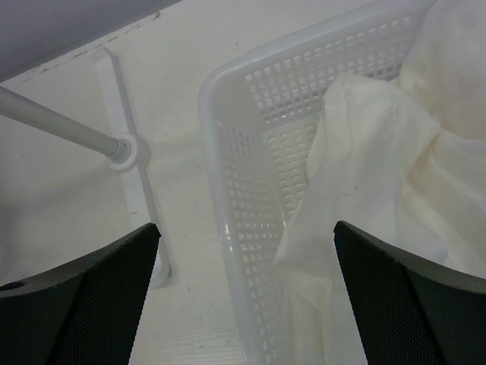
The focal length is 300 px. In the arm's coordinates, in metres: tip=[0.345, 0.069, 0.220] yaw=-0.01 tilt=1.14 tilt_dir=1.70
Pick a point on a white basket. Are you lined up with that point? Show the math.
White basket: pixel (260, 102)
Spot straight below the gripper: (285, 238)
Gap right in the picture ≈ -0.031 m
Gap up in the picture ≈ 0.153 m
Picture right, in the arm's axes = (cos(yaw), sin(yaw)) = (cos(-0.01), sin(-0.01)) = (1.000, -0.010)
Picture up, in the arm's axes = (-sin(yaw), cos(yaw)) = (0.010, 1.000)
Move = gap right × picture right + gap up × picture up = -0.031 × (1.000, -0.010) + 0.153 × (0.010, 1.000) = (-0.029, 0.153) m
New position = tip + move = (0.345, 0.069) + (-0.029, 0.153) = (0.316, 0.222) m
Distance to move = √((-0.029)² + 0.153²) = 0.156 m
Lined up (within 0.02 m)? 0.156 ≥ 0.02, so no
